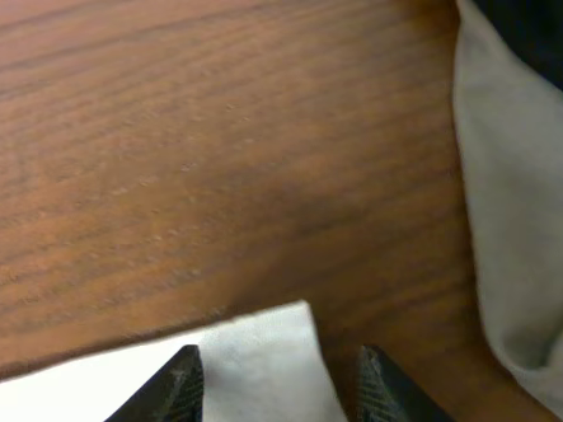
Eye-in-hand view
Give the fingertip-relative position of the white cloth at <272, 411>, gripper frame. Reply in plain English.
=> 0.1 cm left, 1.1 cm down and 0.1 cm forward from the fingertips.
